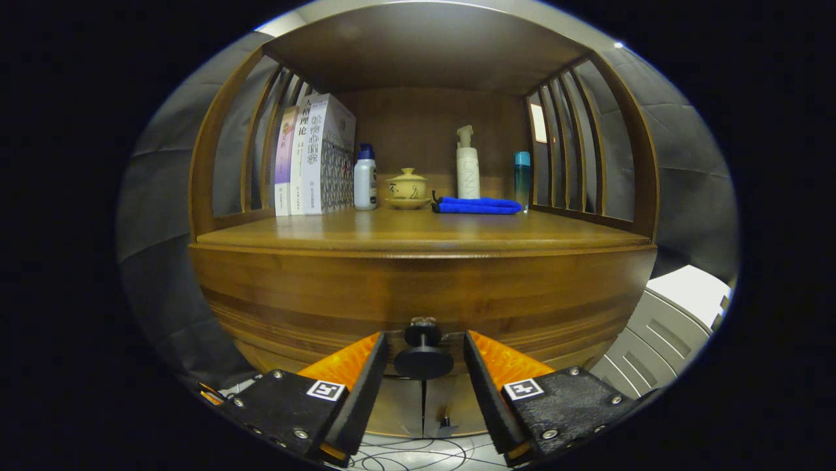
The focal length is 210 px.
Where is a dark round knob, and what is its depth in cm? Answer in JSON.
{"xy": [423, 358], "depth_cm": 11.2}
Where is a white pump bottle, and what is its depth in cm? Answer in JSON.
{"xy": [467, 165], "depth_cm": 37.1}
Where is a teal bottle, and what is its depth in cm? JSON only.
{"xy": [522, 175], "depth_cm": 37.1}
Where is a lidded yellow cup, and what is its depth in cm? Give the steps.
Location: (406, 188)
Edge pixels: (387, 188), (427, 188)
Span in pixels = 427 - 387 = 40 px
Actual span ≈ 6.8 cm
Depth = focal length × actual span / span in pixels = 210 × 6.8 / 40 = 35.7 cm
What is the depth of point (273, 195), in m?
0.294
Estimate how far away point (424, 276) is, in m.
0.135
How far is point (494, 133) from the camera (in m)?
0.428
